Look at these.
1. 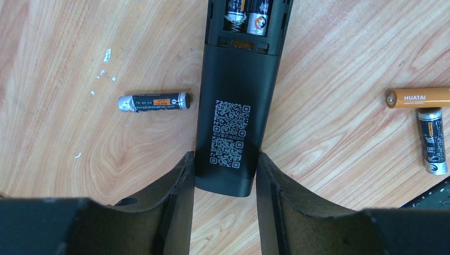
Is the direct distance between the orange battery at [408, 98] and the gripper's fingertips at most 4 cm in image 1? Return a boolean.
False
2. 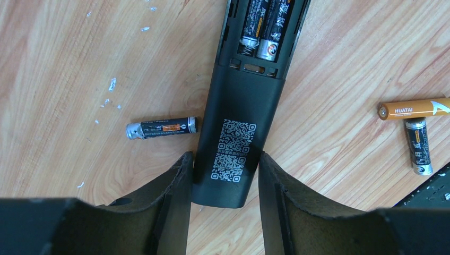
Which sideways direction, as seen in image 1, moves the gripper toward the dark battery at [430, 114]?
Right.
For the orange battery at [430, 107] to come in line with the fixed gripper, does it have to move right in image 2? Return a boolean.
False
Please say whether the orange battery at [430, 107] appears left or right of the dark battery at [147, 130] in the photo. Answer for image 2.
Right.
